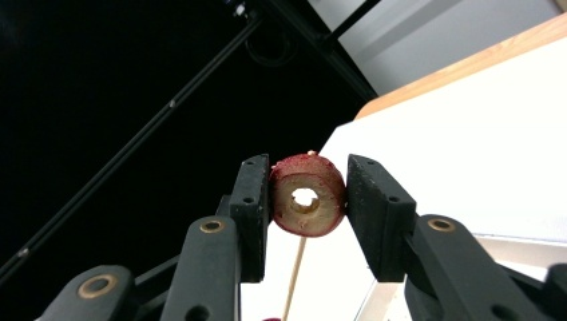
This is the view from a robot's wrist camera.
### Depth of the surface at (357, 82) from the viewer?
148.6 centimeters

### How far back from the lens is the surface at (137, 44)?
118.5 centimeters

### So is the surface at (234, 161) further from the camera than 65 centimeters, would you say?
yep

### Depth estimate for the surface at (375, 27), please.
152.3 centimeters

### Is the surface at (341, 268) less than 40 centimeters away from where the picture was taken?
yep

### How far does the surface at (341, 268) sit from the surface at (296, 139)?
120.6 centimeters

